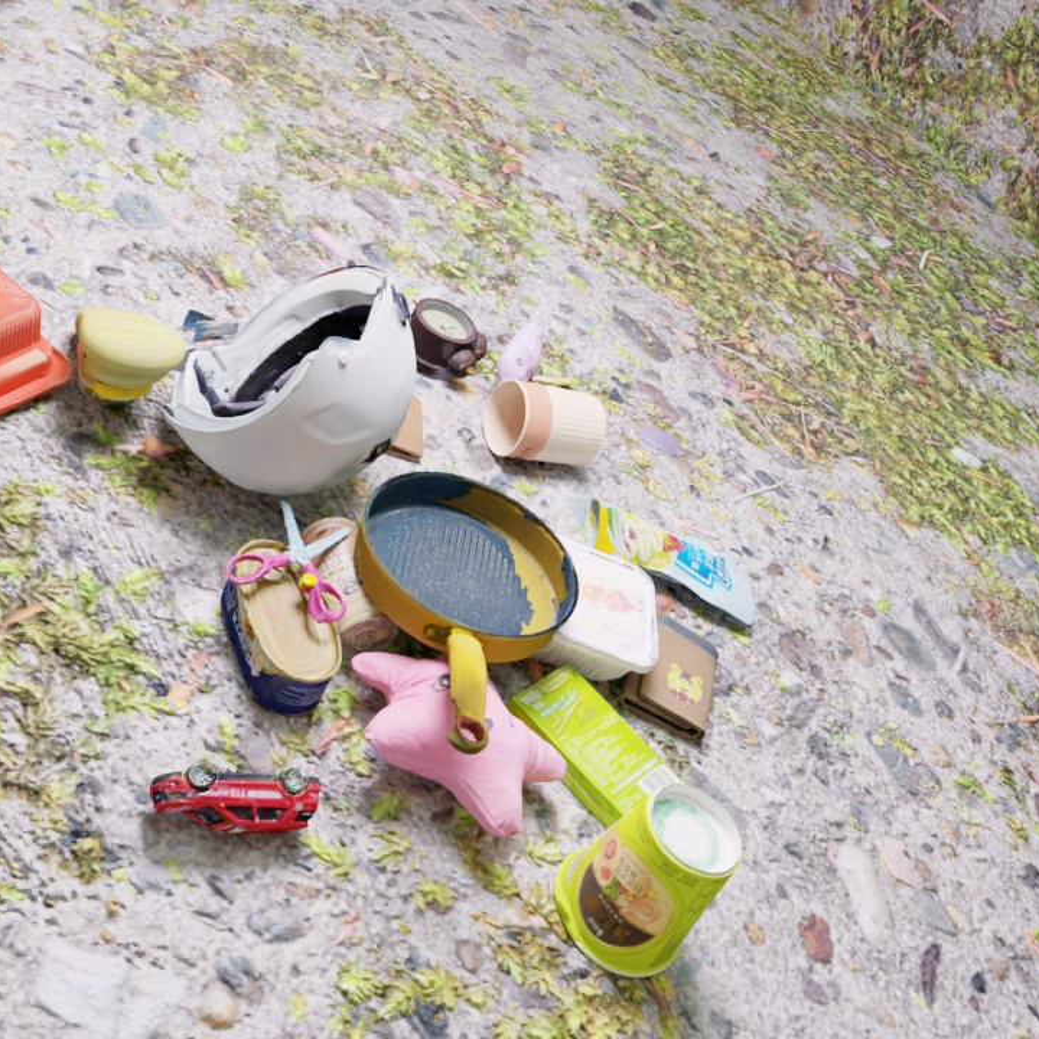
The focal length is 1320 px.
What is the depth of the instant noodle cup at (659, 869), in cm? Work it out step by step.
Opposite edges: (702, 791), (587, 957)
True span across the line of sight ≈ 15.2 cm
Span in pixels = sqrt((702 - 587)^2 + (957 - 791)^2) = 202 px
Distance from the camera = focal length * true span / span in pixels = 1320 * 15.2 / 202 = 99.3 cm
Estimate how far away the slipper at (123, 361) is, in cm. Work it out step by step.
Opposite edges: (75, 354), (186, 354)
True span across the line of sight ≈ 10.0 cm
Span in pixels = 186 - 75 = 111 px
Distance from the camera = focal length * true span / span in pixels = 1320 * 10.0 / 111 = 118.9 cm
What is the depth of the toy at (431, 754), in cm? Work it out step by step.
Opposite edges: (361, 653), (547, 781)
True span across the line of sight ≈ 17.7 cm
Span in pixels = sqrt((547 - 361)^2 + (781 - 653)^2) = 226 px
Distance from the camera = focal length * true span / span in pixels = 1320 * 17.7 / 226 = 103.4 cm
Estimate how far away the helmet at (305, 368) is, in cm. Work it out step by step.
Opposite edges: (186, 446), (406, 304)
True span across the line of sight ≈ 23.5 cm
Span in pixels = sqrt((406 - 186)^2 + (446 - 304)^2) = 262 px
Distance from the camera = focal length * true span / span in pixels = 1320 * 23.5 / 262 = 118.4 cm
